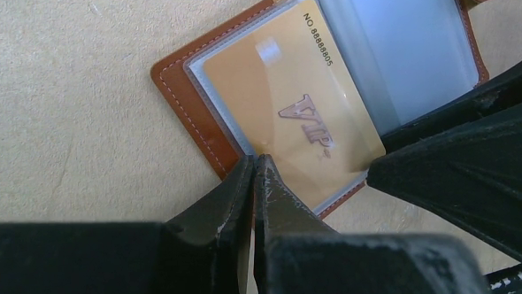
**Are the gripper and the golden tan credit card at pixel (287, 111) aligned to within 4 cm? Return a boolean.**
true

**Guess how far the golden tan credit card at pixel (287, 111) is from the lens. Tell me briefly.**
Depth: 15.0 cm.

